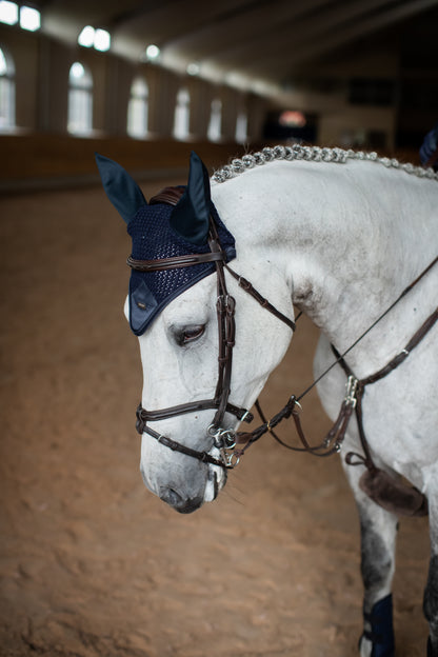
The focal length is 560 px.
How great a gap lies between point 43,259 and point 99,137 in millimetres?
7782

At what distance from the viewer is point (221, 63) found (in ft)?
79.6

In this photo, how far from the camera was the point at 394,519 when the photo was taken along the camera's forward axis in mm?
2174

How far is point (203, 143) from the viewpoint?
20.4 meters

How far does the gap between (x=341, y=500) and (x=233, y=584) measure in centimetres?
112

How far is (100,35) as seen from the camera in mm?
17094

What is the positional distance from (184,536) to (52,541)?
2.58 feet

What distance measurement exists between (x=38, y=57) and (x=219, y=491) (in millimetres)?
16386

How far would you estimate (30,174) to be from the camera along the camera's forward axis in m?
12.9

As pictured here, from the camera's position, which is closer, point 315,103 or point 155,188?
point 155,188

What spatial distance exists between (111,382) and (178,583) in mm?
2668

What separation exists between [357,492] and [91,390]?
358 cm

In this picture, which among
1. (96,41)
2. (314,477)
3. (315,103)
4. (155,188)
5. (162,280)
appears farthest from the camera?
(315,103)

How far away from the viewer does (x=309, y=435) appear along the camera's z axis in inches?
180

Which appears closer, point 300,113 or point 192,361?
point 192,361

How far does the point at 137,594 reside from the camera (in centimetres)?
293

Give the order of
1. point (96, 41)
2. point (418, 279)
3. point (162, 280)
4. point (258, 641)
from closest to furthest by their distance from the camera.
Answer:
point (162, 280) → point (418, 279) → point (258, 641) → point (96, 41)

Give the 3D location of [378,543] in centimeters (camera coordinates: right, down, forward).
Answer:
(61, 83, 216)

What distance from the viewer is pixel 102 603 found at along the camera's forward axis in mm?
2850

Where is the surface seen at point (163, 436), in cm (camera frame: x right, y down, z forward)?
(-14, 27, 142)

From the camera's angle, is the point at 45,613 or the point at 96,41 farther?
the point at 96,41

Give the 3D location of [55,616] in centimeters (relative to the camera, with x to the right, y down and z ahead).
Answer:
(-80, 140, 275)

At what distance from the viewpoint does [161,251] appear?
137 centimetres
